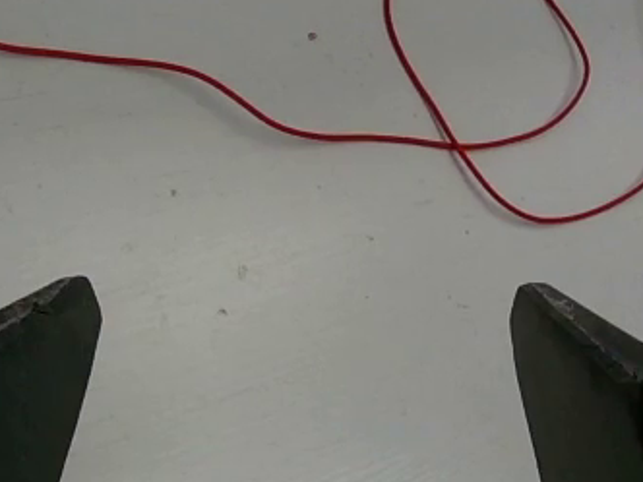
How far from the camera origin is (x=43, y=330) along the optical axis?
128 millimetres

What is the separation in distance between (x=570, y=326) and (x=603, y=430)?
0.019 meters

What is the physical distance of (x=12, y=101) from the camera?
311mm

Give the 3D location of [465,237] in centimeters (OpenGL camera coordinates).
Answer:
(7.3, 0.2, -38.2)

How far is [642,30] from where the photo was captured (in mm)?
482

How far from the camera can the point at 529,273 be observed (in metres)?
0.391

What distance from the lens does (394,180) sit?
37.4cm

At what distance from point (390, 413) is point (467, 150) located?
0.144m

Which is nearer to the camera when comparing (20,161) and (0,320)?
(0,320)

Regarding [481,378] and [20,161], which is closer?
[20,161]

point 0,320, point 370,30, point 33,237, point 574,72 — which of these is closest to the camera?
point 0,320

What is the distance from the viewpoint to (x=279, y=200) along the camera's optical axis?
34.7 cm

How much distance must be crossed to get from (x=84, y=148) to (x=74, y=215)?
0.030 m

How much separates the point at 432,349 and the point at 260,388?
8.6 centimetres

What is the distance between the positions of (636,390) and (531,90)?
1.190 feet

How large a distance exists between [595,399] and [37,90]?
0.913 ft

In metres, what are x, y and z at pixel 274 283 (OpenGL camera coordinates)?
(-0.021, -0.018, -0.335)

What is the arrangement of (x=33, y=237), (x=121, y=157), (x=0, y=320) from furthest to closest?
(x=121, y=157)
(x=33, y=237)
(x=0, y=320)

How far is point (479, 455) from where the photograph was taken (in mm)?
351

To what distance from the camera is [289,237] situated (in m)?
0.344

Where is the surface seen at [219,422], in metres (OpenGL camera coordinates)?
(-0.041, -0.073, -0.309)

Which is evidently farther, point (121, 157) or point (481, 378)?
point (481, 378)

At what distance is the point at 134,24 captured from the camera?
0.343 m
